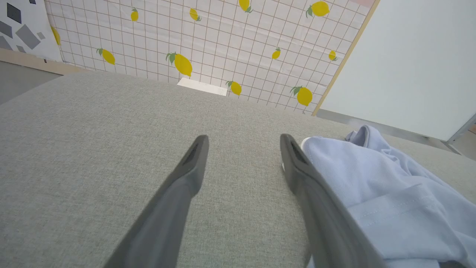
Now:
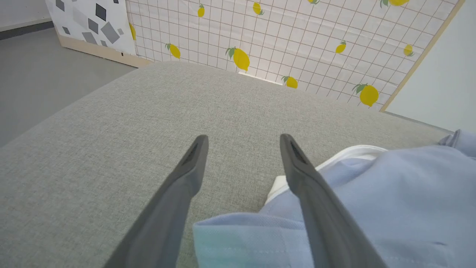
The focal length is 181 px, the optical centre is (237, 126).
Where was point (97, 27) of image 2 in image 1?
[10, 31]
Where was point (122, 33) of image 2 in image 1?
[43, 37]
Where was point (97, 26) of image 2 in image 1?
[10, 29]
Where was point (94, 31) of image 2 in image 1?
[7, 35]
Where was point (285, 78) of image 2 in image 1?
[229, 83]
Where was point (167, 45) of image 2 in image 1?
[99, 50]
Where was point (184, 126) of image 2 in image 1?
[86, 149]
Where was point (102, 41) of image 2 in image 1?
[18, 47]
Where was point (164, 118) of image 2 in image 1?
[63, 141]
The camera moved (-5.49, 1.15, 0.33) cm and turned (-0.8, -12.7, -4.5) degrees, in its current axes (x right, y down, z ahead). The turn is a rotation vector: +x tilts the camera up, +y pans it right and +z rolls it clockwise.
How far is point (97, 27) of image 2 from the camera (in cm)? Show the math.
In image 1: (10, 31)
Lens distortion: too large to triangulate
Depth ≈ 93.2 cm
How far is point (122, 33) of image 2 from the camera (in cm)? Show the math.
In image 1: (43, 37)
Lens distortion: too large to triangulate
Depth ≈ 91.4 cm
